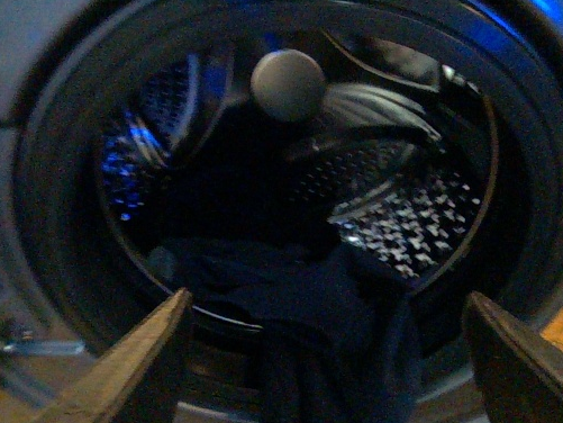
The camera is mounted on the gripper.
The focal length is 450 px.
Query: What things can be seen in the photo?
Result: metal drum with holes, round door opening, dark cloth, gripper fingers
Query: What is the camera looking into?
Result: a washing machine drum
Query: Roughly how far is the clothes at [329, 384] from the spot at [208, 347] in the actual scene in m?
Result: About 0.118 m.
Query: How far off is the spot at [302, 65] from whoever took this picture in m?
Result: About 0.642 m.
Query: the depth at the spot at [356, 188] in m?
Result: About 0.765 m.
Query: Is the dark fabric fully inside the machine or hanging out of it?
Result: The dark fabric is hanging partly out of the opening.
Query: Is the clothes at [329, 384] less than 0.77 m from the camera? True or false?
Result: True.
